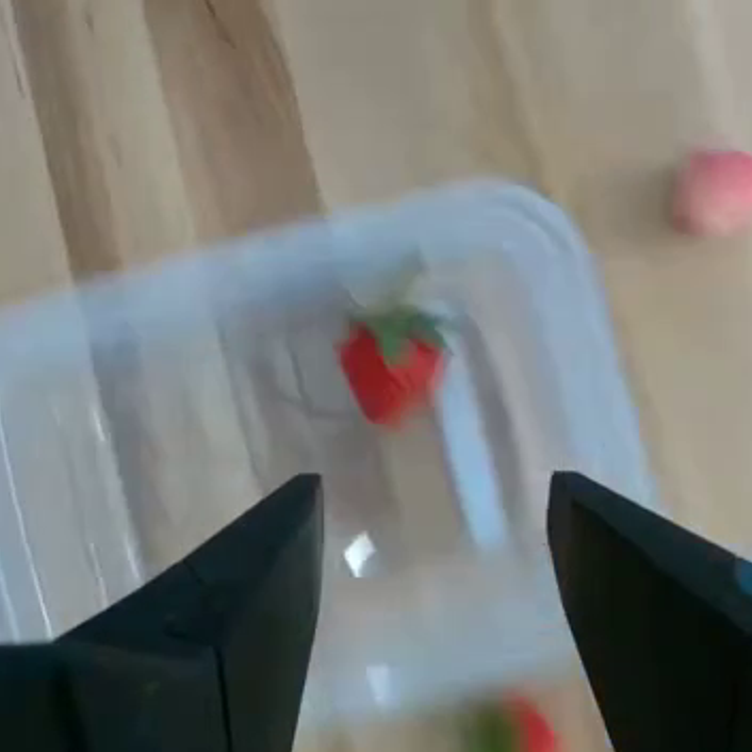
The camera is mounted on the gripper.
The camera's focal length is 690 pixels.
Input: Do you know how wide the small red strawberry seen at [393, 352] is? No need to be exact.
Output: 3 centimetres.
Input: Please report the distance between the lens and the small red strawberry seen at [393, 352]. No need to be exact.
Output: 21 centimetres.
